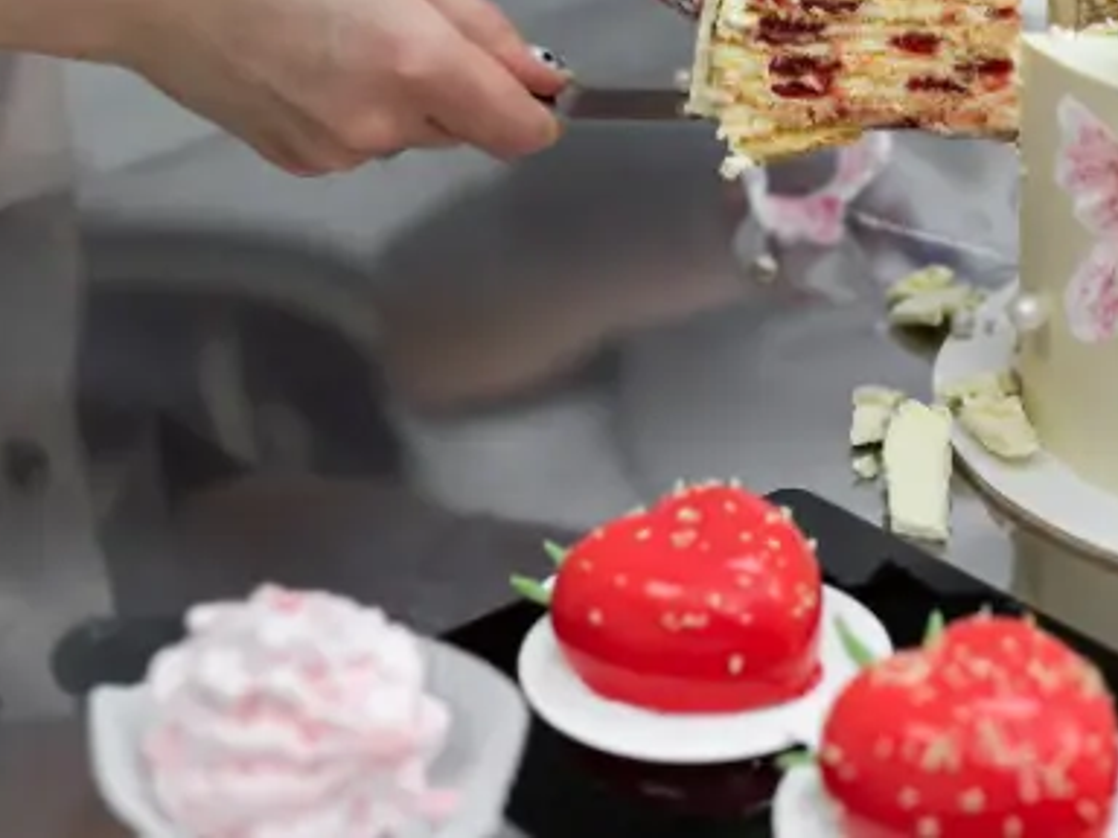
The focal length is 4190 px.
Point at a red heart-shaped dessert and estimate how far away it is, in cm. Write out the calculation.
Position in the image: (694, 606)
Opposite edges: (548, 609), (819, 603)
Size in pixels = sqrt((819 - 548)**2 + (609 - 603)**2) = 271 px
Real size ~ 6.9 cm
Distance = focal length * real size / size in pixels = 4190 * 6.9 / 271 = 106.7 cm
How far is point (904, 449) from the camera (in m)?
1.20
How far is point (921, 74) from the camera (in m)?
1.24
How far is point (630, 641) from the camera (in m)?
1.06
